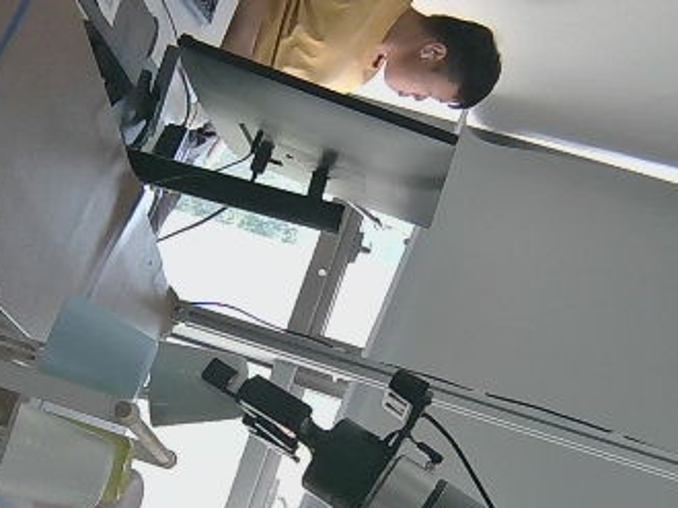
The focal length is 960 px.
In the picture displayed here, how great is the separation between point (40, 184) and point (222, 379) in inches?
9.97

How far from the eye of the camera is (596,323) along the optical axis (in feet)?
9.143

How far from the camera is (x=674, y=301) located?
280.9 centimetres

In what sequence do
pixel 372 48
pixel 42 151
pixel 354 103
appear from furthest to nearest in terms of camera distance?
pixel 372 48
pixel 354 103
pixel 42 151

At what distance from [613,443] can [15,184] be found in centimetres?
96.3

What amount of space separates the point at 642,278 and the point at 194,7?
1816 mm

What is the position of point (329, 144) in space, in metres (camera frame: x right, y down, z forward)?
(-0.012, -0.129, 1.162)

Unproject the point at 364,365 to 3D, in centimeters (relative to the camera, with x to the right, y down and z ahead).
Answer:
(3.9, 16.6, 143.0)

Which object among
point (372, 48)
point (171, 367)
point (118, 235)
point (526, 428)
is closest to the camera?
point (171, 367)

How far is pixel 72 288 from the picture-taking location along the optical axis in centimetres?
101.6

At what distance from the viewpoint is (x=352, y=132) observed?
109.0 cm

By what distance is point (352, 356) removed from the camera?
56.52 inches

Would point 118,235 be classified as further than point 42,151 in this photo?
Yes

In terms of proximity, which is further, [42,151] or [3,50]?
[42,151]

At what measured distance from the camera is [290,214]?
1.264 meters

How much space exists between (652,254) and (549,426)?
1591 millimetres

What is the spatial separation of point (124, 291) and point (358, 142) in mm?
351

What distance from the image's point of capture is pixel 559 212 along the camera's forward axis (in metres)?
2.910

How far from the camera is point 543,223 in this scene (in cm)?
290.0

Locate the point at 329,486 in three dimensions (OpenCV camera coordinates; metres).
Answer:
(-0.007, 0.189, 0.767)

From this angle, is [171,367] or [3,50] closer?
[3,50]

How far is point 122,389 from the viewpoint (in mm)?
762

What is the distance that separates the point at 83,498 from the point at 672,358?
91.35 inches
